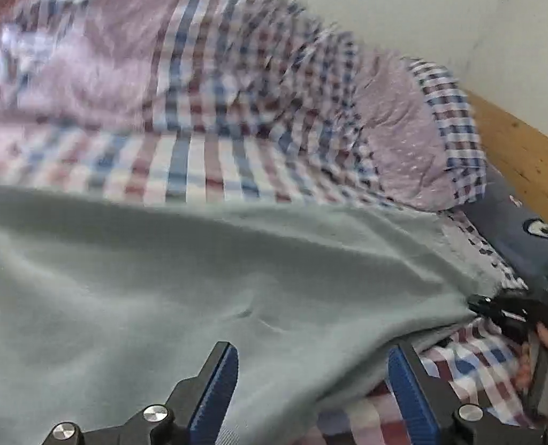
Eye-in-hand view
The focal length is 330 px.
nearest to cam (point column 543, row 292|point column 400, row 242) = Point column 543, row 292
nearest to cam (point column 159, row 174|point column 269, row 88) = Point column 159, row 174
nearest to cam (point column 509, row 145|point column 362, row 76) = Point column 362, row 76
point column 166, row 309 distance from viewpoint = 20.6 cm
